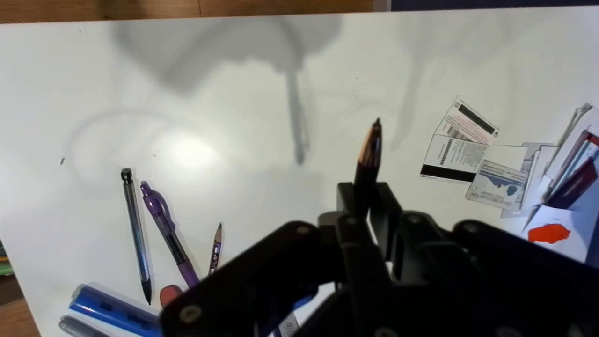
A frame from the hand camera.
Operator: How far into the scene is the blue marker near (114, 311), counting from the camera, in millimetres? Format: JSON
Robot: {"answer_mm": 331}
Operator: Range to the mechanical pencil near (136, 229), in millimetres? Format: JSON
Robot: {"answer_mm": 320}
Operator: Does the spot at (378, 227) sit beyond the 110 millimeters mark from the camera? Format: JSON
Robot: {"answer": true}
Operator: Say whether the spot at (556, 171) sits closer to the lens than the purple pen near (171, 234) does. Format: JSON
Robot: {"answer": false}
Operator: Compute the depth of the spot at (517, 75) in camera coordinates. [millimetres] Format: JSON
Robot: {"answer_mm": 412}
Operator: Quick sanity check: the spot at (272, 89) more than 500 millimeters out from the camera? Format: JSON
Robot: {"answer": false}
Operator: Determine whether the spot at (83, 282) is located at a distance greater than 620 millimeters from the camera. Format: JSON
Robot: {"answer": false}
